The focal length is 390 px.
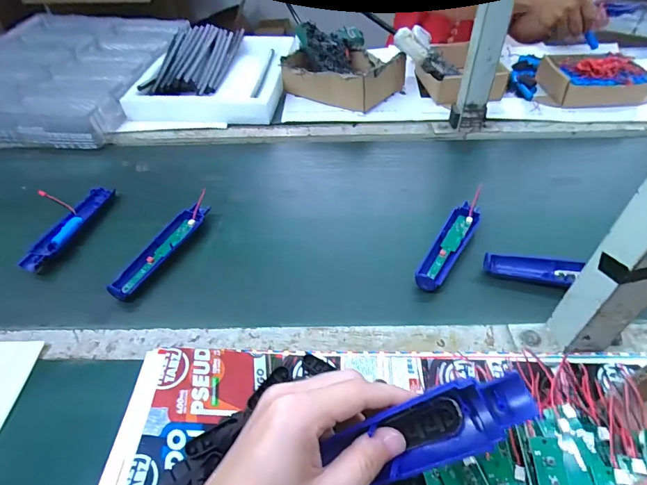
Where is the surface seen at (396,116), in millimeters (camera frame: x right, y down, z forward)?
(143, -247, 764)

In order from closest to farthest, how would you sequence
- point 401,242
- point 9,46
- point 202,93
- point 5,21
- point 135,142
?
point 401,242
point 135,142
point 202,93
point 9,46
point 5,21

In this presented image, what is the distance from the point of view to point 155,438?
1.129ft

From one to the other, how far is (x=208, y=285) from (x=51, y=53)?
87.6 cm

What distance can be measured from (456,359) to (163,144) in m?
0.604

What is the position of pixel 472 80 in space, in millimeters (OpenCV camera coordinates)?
(251, -274, 660)

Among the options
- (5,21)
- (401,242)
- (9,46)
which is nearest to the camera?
(401,242)

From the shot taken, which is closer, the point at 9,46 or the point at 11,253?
the point at 11,253

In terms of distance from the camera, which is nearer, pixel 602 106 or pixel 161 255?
pixel 161 255

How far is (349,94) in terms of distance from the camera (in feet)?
2.477

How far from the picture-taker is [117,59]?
0.953 meters

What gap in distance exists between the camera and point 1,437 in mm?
362

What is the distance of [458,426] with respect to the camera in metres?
0.231

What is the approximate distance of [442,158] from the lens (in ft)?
2.324

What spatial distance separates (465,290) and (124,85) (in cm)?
76.8

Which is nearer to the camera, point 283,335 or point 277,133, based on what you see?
point 283,335

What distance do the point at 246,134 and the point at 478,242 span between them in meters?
0.463

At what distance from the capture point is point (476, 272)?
50.6 cm

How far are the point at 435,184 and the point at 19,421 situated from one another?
633 mm

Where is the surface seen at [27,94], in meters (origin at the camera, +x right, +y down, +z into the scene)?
(-0.624, -0.313, 0.825)

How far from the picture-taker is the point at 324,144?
724 millimetres

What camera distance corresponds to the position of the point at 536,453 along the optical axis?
0.273m

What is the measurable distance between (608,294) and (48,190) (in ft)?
2.530
